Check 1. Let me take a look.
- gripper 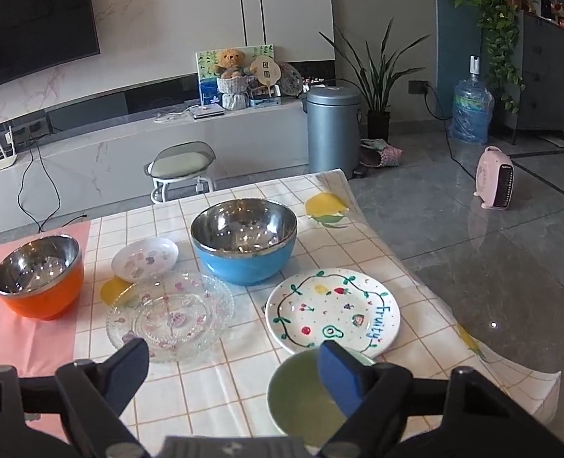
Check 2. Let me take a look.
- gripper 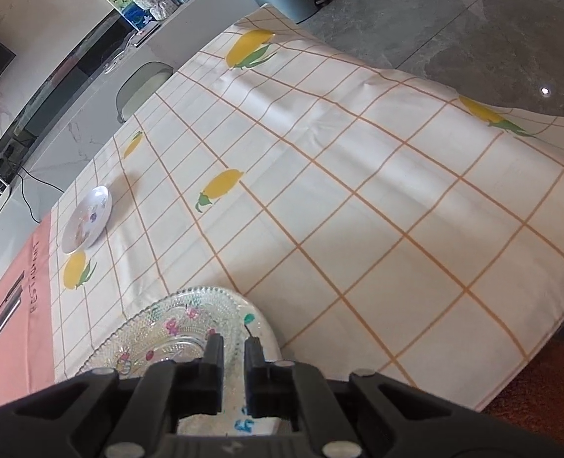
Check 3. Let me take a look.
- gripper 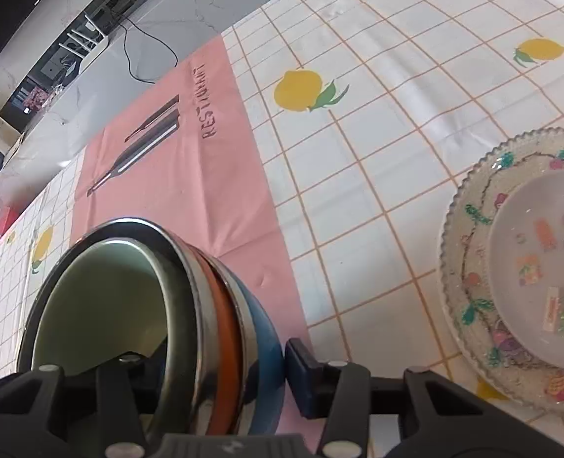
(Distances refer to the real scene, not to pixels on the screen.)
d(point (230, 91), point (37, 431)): 373 millimetres
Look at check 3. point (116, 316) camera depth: 148 millimetres
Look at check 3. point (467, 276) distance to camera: 167 millimetres
